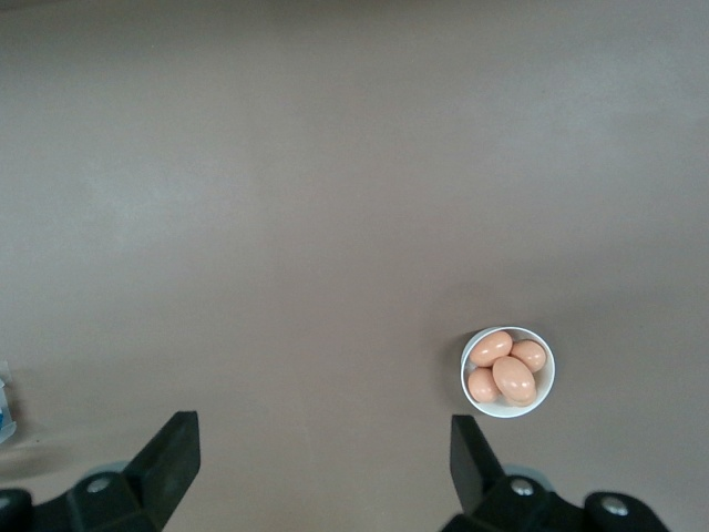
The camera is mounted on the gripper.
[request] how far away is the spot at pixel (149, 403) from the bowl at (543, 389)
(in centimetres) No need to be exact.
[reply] ~52 cm
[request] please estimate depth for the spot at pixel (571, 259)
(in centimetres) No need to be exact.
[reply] ~56 cm
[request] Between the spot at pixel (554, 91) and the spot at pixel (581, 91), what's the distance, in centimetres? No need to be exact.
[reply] ~3 cm
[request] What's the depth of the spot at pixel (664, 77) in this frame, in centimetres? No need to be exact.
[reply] ~54 cm
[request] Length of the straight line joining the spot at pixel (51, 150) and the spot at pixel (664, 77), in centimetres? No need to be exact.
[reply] ~78 cm
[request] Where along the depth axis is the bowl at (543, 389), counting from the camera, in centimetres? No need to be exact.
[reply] ~54 cm
